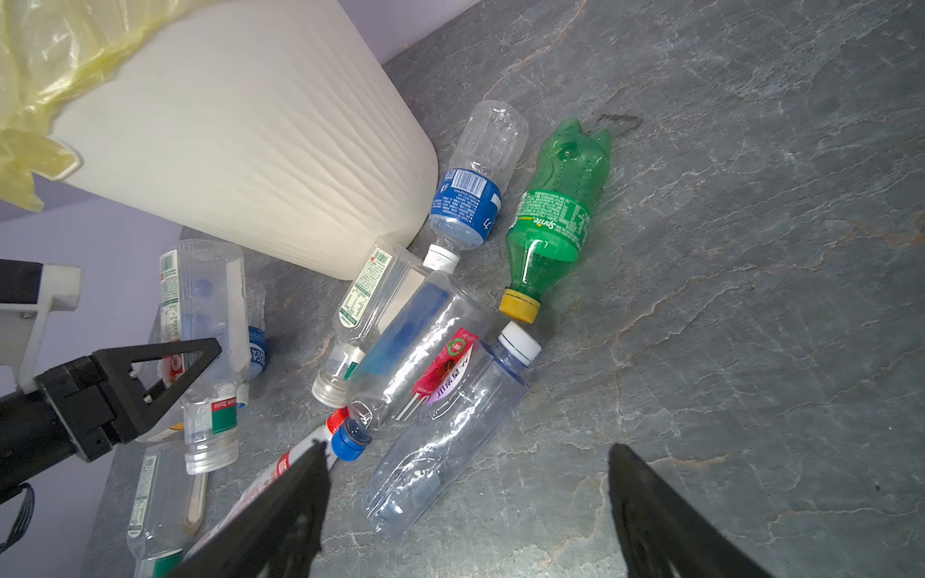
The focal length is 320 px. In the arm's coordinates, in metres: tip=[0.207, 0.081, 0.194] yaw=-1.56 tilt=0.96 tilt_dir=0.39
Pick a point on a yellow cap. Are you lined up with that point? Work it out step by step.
Yellow cap: at (518, 306)
Where the gripper would land, going straight down: (578, 438)
Gap right in the picture ≈ -0.026 m
Gap up in the picture ≈ 0.089 m
Picture right, in the arm's axes = (cos(yaw), sin(yaw)) = (cos(-1.56), sin(-1.56)) = (0.011, -1.000)
Picture up, in the arm's axes = (-sin(yaw), cos(yaw)) = (1.000, 0.011)
Move = gap right * picture right + gap up * picture up = -0.026 * (0.011, -1.000) + 0.089 * (1.000, 0.011) = (0.089, 0.027) m
Target = tip + move = (0.207, 0.081) + (0.089, 0.027) = (0.296, 0.108) m
Length of the move = sqrt(0.089^2 + 0.027^2) = 0.093 m
Lined up (within 0.02 m)? 0.093 >= 0.02, so no
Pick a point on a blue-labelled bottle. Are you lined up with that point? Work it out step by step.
Blue-labelled bottle: at (493, 141)
Where the gripper would land, going straight down: (578, 438)
Gap right in the picture ≈ -0.035 m
Gap up in the picture ≈ 0.236 m
Picture right, in the arm's axes = (cos(yaw), sin(yaw)) = (cos(-1.56), sin(-1.56)) = (0.011, -1.000)
Picture up, in the arm's axes = (-sin(yaw), cos(yaw)) = (1.000, 0.011)
Move = gap right * picture right + gap up * picture up = -0.035 * (0.011, -1.000) + 0.236 * (1.000, 0.011) = (0.236, 0.038) m
Target = tip + move = (0.207, 0.081) + (0.236, 0.038) = (0.443, 0.119) m
Length of the move = sqrt(0.236^2 + 0.038^2) = 0.239 m
Lined up (within 0.02 m)? 0.239 >= 0.02, so no
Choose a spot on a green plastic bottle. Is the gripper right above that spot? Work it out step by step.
Green plastic bottle: at (547, 231)
Where the gripper would land, going straight down: (578, 438)
Gap right in the picture ≈ 0.005 m (as if seen from straight overhead; perspective puts the point's pixel left of the landing spot)
Gap up in the picture ≈ 0.135 m
Picture right, in the arm's axes = (cos(yaw), sin(yaw)) = (cos(-1.56), sin(-1.56)) = (0.011, -1.000)
Picture up, in the arm's axes = (-sin(yaw), cos(yaw)) = (1.000, 0.011)
Move = gap right * picture right + gap up * picture up = 0.005 * (0.011, -1.000) + 0.135 * (1.000, 0.011) = (0.135, -0.004) m
Target = tip + move = (0.207, 0.081) + (0.135, -0.004) = (0.342, 0.077) m
Length of the move = sqrt(0.135^2 + (-0.004)^2) = 0.135 m
Lined up (within 0.02 m)? 0.135 >= 0.02, so no
